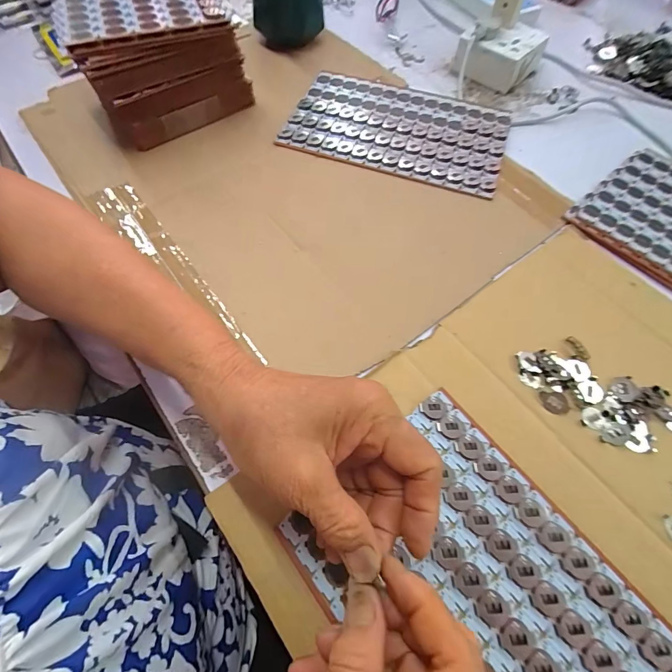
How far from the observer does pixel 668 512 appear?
9.57 inches

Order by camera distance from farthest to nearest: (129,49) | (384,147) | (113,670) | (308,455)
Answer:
(384,147)
(129,49)
(113,670)
(308,455)

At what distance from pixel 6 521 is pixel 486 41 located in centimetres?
66.2

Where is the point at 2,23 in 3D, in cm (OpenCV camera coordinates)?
(-49.5, -46.4, 52.8)

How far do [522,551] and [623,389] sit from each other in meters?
0.15

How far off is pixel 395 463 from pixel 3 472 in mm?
205

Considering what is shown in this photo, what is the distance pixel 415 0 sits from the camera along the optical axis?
0.61 metres

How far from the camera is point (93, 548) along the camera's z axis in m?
0.21

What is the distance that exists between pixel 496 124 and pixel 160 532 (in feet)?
1.76

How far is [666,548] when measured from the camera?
0.769 feet

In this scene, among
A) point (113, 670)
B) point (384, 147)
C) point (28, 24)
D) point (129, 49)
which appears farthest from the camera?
point (28, 24)

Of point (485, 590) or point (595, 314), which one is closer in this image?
point (485, 590)

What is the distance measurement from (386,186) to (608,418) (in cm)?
30.3

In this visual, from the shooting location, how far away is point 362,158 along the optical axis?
39.8 cm

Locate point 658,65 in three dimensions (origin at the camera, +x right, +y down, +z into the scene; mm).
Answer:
(432, -363, 476)

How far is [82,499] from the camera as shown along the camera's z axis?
8.82 inches

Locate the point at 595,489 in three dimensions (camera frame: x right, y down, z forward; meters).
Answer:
(0.183, 0.108, 0.251)

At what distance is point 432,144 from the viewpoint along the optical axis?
0.41m

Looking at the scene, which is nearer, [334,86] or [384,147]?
[384,147]

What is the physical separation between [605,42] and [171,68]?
61.2cm

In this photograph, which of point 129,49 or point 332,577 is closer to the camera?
point 332,577

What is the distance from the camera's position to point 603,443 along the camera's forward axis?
26.4 cm

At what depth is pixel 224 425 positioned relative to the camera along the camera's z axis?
0.587ft
